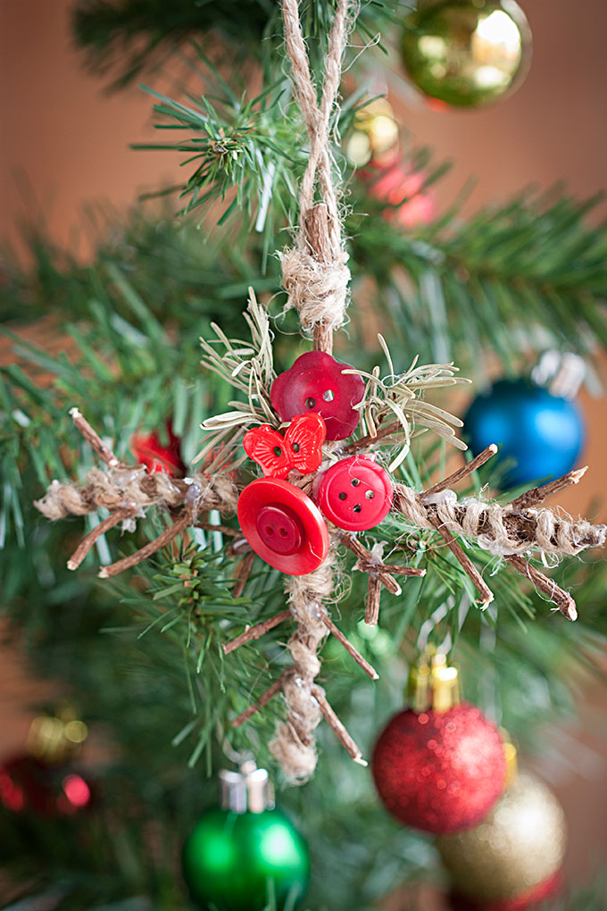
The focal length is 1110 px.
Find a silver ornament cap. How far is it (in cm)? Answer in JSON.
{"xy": [245, 789], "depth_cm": 31.3}
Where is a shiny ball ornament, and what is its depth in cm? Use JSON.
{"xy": [439, 768], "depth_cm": 30.3}
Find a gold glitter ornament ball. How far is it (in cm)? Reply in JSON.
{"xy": [508, 846], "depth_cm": 37.1}
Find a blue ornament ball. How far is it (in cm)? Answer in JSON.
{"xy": [526, 430], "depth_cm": 33.6}
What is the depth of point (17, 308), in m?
0.40
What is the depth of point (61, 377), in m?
0.33
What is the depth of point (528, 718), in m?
0.42
